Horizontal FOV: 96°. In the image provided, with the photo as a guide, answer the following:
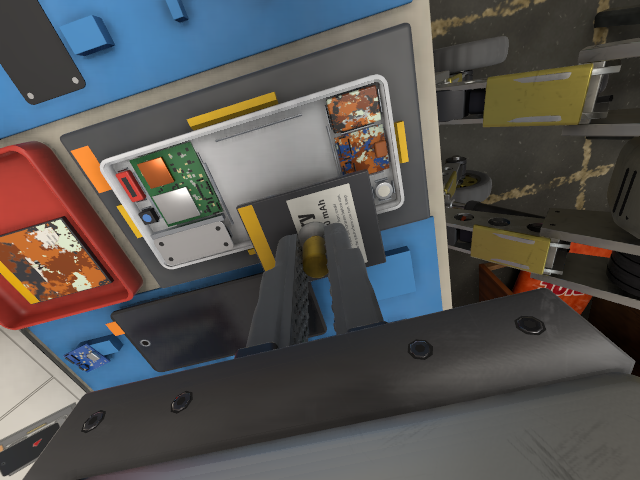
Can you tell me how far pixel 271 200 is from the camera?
0.498ft

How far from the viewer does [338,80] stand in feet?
0.503

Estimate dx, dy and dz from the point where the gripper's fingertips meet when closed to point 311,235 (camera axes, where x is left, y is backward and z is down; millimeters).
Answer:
(2, -4, -5)

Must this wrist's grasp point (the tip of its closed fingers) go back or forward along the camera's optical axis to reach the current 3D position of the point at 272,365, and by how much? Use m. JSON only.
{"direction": "back", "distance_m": 0.090}

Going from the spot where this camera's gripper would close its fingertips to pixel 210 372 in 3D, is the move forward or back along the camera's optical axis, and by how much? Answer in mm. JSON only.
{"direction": "back", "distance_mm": 87}

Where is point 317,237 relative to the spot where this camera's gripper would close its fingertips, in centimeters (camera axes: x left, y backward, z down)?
(-0.1, 0.4, -0.4)

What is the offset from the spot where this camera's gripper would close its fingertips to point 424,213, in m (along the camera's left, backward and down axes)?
(-0.072, -0.039, -0.021)

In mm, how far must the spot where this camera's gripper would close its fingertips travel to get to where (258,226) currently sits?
33

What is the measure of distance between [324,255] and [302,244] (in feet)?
0.098

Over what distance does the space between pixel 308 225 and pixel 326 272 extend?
0.032 meters

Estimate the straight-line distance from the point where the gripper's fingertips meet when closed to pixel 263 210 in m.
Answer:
0.033

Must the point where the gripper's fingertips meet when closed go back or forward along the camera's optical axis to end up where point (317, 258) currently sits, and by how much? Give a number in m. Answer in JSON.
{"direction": "back", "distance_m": 0.018}

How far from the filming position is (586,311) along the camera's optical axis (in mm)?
1376

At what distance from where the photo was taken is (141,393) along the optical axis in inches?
2.59

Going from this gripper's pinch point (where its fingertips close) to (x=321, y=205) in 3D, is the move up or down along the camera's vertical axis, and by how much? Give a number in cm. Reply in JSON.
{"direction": "up", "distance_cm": 2.1}

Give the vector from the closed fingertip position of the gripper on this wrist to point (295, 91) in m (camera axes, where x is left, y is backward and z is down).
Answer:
(0.011, -0.002, -0.082)

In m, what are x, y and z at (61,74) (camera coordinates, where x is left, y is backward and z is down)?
(0.145, -0.162, -0.093)

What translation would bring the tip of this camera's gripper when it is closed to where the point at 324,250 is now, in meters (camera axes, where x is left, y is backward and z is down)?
(-0.005, 0.014, 0.002)

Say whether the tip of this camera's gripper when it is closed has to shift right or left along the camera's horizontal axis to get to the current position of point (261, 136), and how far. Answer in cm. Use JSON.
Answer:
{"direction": "left", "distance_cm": 3.1}
